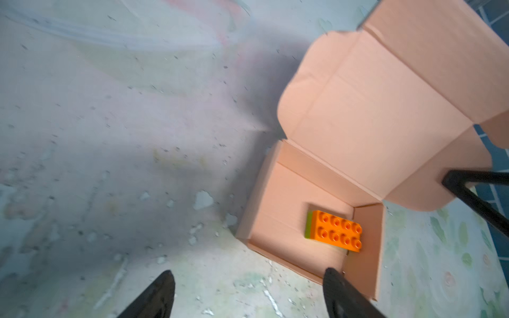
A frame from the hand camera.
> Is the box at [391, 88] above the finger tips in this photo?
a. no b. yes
b
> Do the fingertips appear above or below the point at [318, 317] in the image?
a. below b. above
b
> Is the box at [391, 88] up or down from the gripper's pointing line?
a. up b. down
a
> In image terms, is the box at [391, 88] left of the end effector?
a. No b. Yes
a
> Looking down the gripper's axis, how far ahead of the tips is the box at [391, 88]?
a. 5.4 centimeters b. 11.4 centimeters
b
